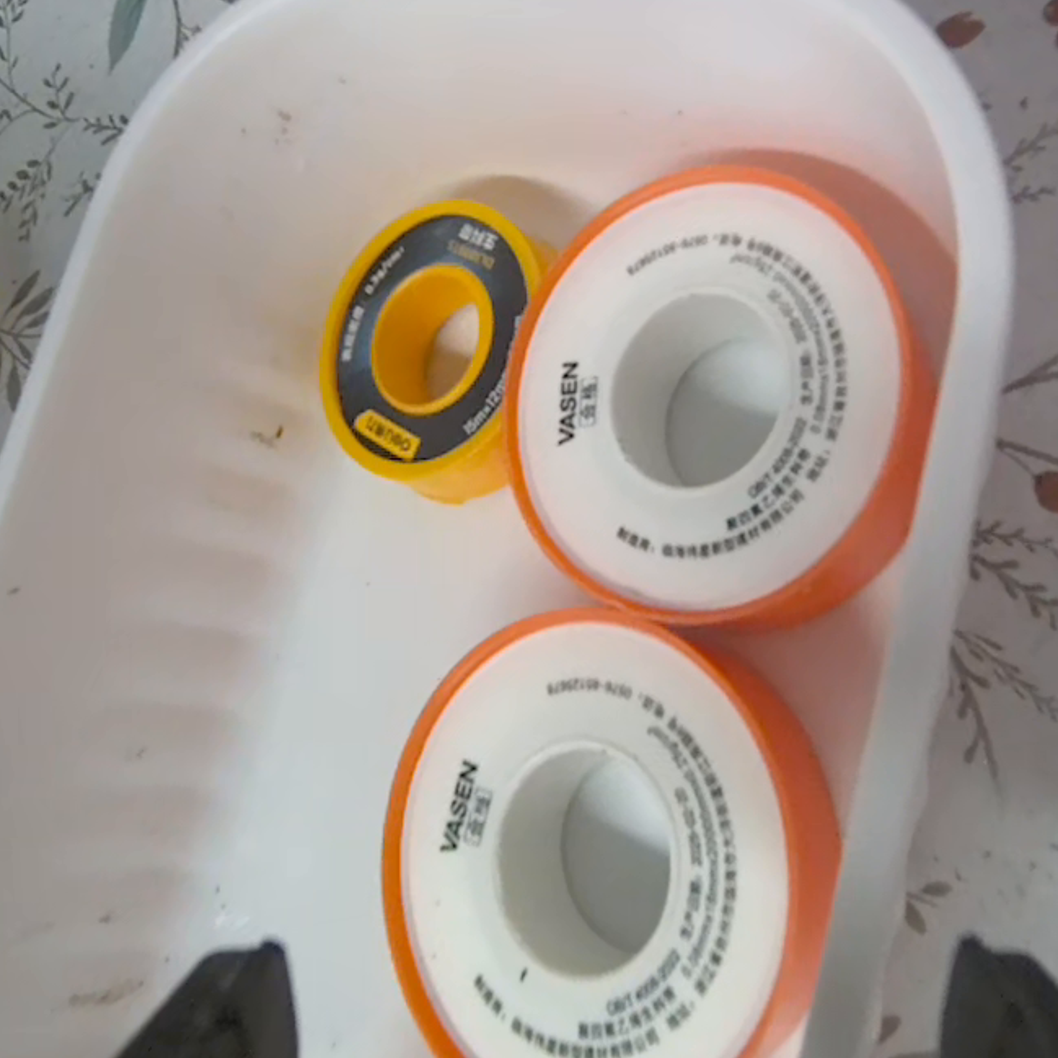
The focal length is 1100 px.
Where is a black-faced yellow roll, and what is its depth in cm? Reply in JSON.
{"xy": [447, 266], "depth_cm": 22.0}
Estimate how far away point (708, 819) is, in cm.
16.3
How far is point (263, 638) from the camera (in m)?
0.24
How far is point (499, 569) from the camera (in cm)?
21.9
